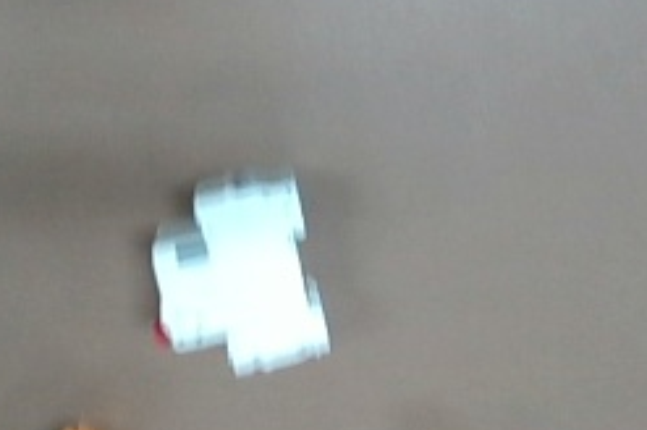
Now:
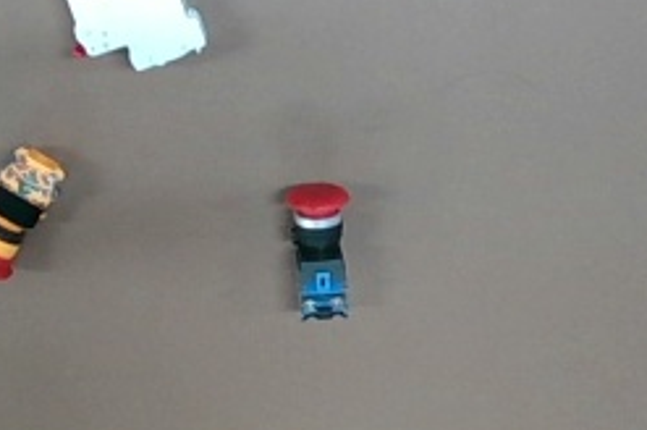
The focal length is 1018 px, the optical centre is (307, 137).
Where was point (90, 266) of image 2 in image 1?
out of view
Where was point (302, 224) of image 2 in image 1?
out of view
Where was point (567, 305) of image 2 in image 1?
out of view
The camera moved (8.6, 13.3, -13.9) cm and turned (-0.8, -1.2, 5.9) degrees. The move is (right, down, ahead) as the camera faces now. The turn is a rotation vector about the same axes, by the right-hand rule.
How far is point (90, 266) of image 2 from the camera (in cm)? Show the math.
Match in image 1: out of view, so can't triangulate
Depth by eye ≈ 63.7 cm
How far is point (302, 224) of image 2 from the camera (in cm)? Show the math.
Match in image 1: out of view, so can't triangulate
Depth by eye ≈ 60.7 cm
